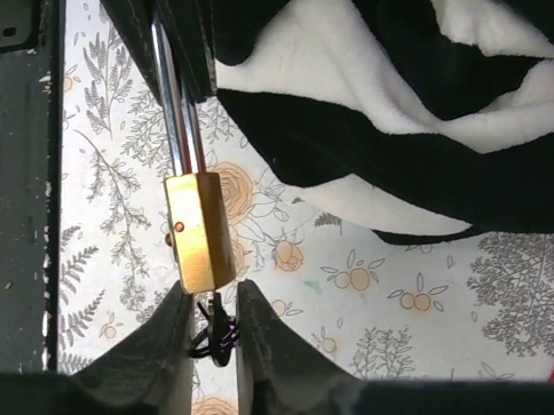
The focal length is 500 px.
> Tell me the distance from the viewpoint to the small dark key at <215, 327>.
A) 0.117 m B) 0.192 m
A
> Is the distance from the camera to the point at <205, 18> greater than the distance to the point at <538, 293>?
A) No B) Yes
A
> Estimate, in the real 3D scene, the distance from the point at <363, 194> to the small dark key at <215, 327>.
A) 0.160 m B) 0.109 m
A
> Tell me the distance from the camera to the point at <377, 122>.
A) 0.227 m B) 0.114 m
A
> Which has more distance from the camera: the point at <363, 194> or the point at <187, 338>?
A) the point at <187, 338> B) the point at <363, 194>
B
